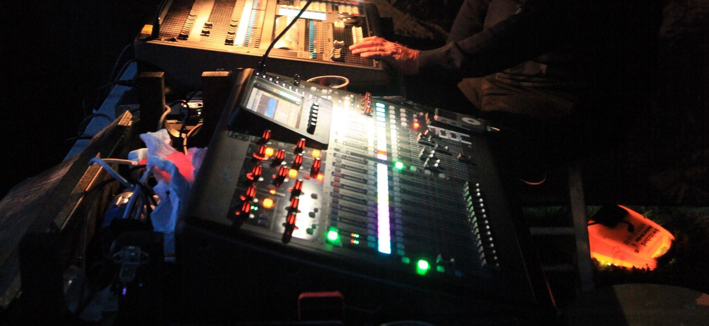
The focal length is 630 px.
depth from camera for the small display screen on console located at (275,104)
Approx. 1.516 m.
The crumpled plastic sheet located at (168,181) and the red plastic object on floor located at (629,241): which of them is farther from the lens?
The red plastic object on floor.
